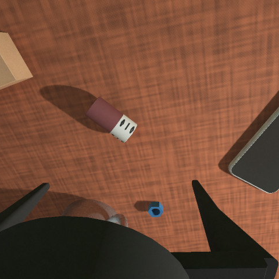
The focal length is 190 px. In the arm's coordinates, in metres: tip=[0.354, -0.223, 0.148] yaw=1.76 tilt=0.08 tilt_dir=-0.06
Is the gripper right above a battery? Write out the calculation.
Battery: pixel (111, 120)
Spot straight below the gripper: (138, 122)
Gap right in the image: about -0.025 m
Gap up in the image: about 0.012 m
Image right, in the arm's axes = (cos(yaw), sin(yaw)) = (cos(1.76), sin(1.76)) = (-0.188, 0.982)
Image up, in the arm's axes = (-sin(yaw), cos(yaw)) = (-0.982, -0.188)
Move = gap right * image right + gap up * image up = -0.025 * (-0.188, 0.982) + 0.012 * (-0.982, -0.188) = (-0.007, -0.027) m
Target = tip + move = (0.354, -0.223) + (-0.007, -0.027) = (0.347, -0.250) m
Distance to move = sqrt((-0.007)^2 + (-0.027)^2) = 0.028 m
Lined up (within 0.02 m)? 0.028 >= 0.02, so no
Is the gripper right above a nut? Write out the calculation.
Nut: pixel (155, 211)
Spot straight below the gripper: (138, 122)
Gap right in the image: about 0.018 m
Gap up in the image: about -0.137 m
Image right, in the arm's axes = (cos(yaw), sin(yaw)) = (cos(1.76), sin(1.76)) = (-0.188, 0.982)
Image up, in the arm's axes = (-sin(yaw), cos(yaw)) = (-0.982, -0.188)
Move = gap right * image right + gap up * image up = 0.018 * (-0.188, 0.982) + (-0.137) * (-0.982, -0.188) = (0.131, 0.043) m
Target = tip + move = (0.354, -0.223) + (0.131, 0.043) = (0.485, -0.180) m
Distance to move = sqrt(0.131^2 + 0.043^2) = 0.138 m
Lined up (within 0.02 m)? 0.138 >= 0.02, so no
